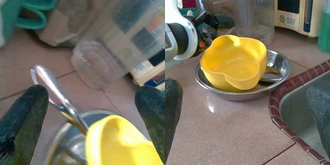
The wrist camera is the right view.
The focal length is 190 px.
Which is more close to camera, the shallow metal dish @ (239,94) or pixel (311,23)? Answer: shallow metal dish @ (239,94)
What is the distance between the camera and pixel (216,18)? Use m. Answer: 0.348
Determine the distance from the shallow metal dish @ (239,94) to pixel (172,114). Use m. Answer: 0.196
How distant is pixel (293,135) from pixel (311,23)? Use m. Answer: 0.281
Estimate the camera's range to pixel (246,126). Use m. Answer: 0.260
the depth at pixel (223,115)? Use m. Answer: 0.281
Which is at a greater distance from the camera, pixel (172,114) or pixel (293,135)? Answer: pixel (293,135)
